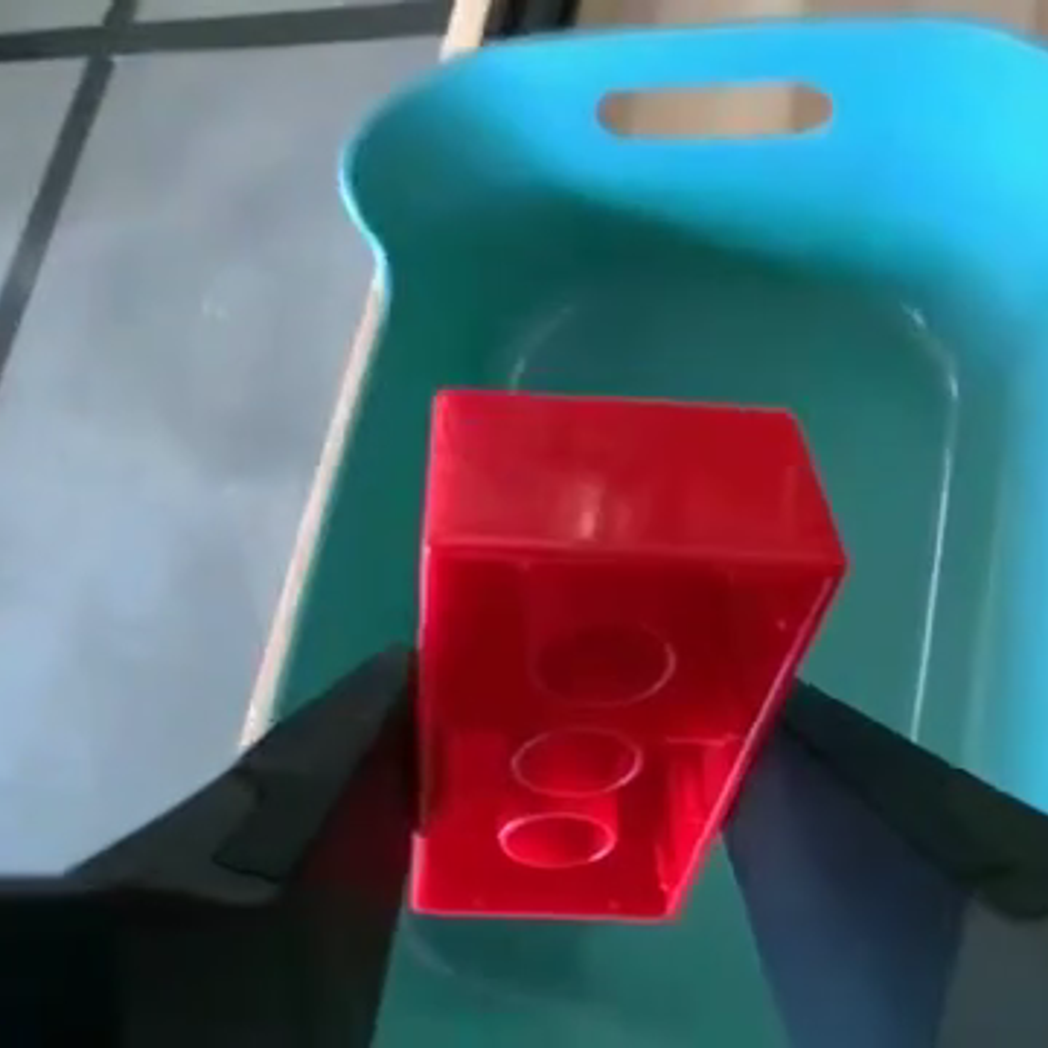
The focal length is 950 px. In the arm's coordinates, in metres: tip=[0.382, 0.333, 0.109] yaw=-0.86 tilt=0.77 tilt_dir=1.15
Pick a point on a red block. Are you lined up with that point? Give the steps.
Red block: at (615, 656)
Going straight down, the gripper lands at: (577, 697)
Gap right in the picture ≈ 0.013 m
Gap up in the picture ≈ -0.002 m
Picture right, in the arm's axes = (cos(yaw), sin(yaw)) = (cos(-0.86), sin(-0.86)) = (0.652, -0.758)
Picture up, in the arm's axes = (-sin(yaw), cos(yaw)) = (0.758, 0.652)
Move = gap right × picture right + gap up × picture up = 0.013 × (0.652, -0.758) + (-0.002) × (0.758, 0.652) = (0.007, -0.011) m
Goal = tip + move = (0.382, 0.333) + (0.007, -0.011) = (0.389, 0.322) m
Length of the move = √(0.007² + (-0.011)²) = 0.013 m
Lined up (within 0.02 m)? 0.013 < 0.02, so yes
